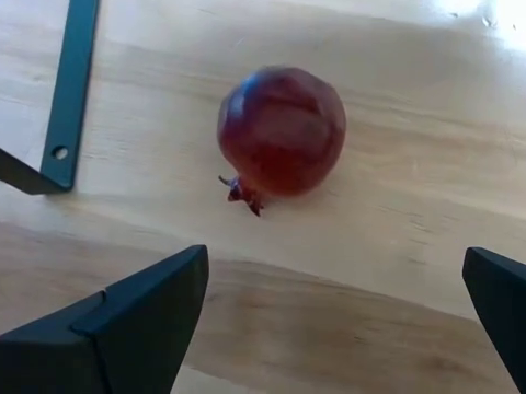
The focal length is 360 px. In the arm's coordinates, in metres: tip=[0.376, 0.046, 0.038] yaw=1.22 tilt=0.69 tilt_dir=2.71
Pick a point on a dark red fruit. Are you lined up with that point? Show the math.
Dark red fruit: at (283, 130)
Spot straight below the gripper: (324, 275)
Offset right in the picture ≈ -0.018 m
Offset up in the picture ≈ 0.043 m
Picture right, in the arm's axes = (cos(yaw), sin(yaw)) = (cos(1.22), sin(1.22)) = (0.344, 0.939)
Picture up, in the arm's axes = (-sin(yaw), cos(yaw)) = (-0.939, 0.344)
Move = offset right * picture right + offset up * picture up = -0.018 * (0.344, 0.939) + 0.043 * (-0.939, 0.344) = (-0.047, -0.002) m
Target = tip + move = (0.376, 0.046) + (-0.047, -0.002) = (0.329, 0.044) m
Length of the move = sqrt((-0.047)^2 + (-0.002)^2) = 0.047 m
Lined up (within 0.02 m)? 0.047 >= 0.02, so no
